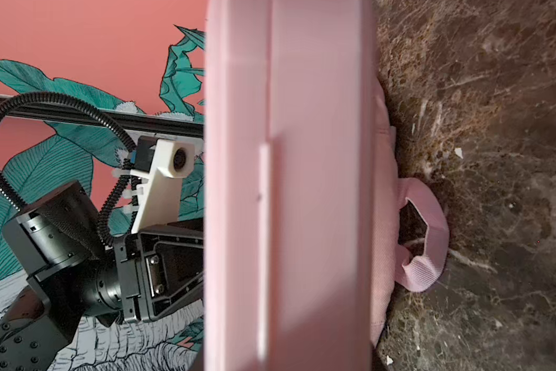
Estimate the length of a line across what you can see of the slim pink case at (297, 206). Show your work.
Physical span ≈ 2.6 cm
Edge pixels: (207, 205), (371, 207)
Span in the image = √((371 − 207)² + (207 − 205)²) = 164 px
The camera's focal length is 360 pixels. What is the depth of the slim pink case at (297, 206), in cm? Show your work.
Depth = focal length × physical span / span in the image = 360 × 2.6 / 164 = 5.7 cm
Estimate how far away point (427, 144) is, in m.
0.27
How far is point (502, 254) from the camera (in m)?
0.20
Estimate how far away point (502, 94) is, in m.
0.21
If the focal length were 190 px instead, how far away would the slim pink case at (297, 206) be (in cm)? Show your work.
Depth = focal length × physical span / span in the image = 190 × 2.6 / 164 = 3.0 cm
